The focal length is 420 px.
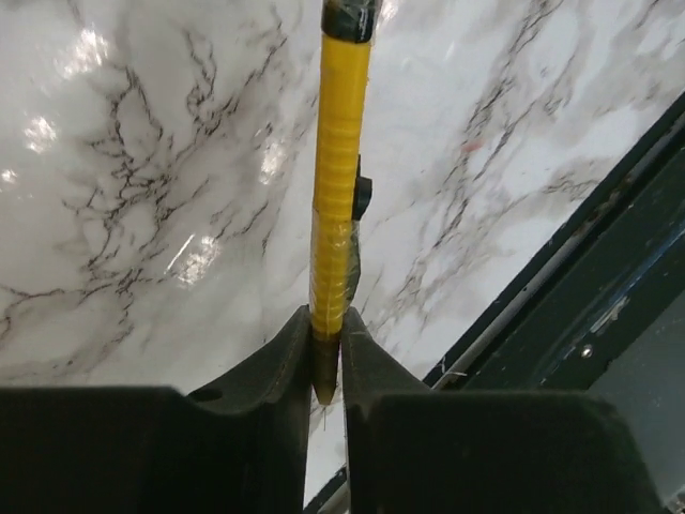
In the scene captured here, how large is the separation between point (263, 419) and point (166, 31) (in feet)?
0.46

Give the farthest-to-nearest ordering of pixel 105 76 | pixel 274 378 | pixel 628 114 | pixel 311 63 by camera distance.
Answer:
pixel 628 114 → pixel 311 63 → pixel 105 76 → pixel 274 378

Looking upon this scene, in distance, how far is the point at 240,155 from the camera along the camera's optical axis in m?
0.17

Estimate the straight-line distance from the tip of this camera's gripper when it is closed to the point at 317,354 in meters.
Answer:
0.03

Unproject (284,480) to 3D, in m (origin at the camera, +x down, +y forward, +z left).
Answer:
(0.042, 0.080, 0.012)

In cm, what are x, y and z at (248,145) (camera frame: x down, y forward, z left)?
(-4.7, 16.9, 3.9)

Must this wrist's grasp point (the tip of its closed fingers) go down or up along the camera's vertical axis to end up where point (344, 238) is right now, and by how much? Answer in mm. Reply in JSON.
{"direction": "up", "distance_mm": 24}

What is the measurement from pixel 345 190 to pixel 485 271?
7.04 inches

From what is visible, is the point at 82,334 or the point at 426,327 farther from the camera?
the point at 426,327

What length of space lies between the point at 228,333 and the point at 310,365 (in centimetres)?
9.0

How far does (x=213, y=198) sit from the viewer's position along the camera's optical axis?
174 millimetres

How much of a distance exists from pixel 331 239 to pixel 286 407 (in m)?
0.04

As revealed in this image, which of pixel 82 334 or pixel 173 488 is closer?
pixel 173 488

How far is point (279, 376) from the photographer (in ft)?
0.28

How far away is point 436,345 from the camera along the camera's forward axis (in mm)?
263

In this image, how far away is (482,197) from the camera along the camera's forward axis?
22.5 centimetres

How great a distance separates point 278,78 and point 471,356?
0.21 metres

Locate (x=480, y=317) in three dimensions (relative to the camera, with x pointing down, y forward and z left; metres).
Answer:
(0.035, 0.268, -0.086)

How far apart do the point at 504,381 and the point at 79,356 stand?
26.9 cm

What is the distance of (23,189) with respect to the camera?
0.15m

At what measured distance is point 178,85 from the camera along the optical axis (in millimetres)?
151

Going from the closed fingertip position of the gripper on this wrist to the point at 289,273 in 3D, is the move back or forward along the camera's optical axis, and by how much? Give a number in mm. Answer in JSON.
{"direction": "forward", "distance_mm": 53}

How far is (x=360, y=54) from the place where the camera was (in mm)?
78

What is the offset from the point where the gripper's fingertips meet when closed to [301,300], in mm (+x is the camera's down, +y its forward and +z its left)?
(1, 62, 16)

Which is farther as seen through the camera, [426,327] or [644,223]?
[644,223]

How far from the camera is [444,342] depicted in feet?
0.87

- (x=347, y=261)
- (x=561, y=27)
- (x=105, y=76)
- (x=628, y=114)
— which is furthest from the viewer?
(x=628, y=114)
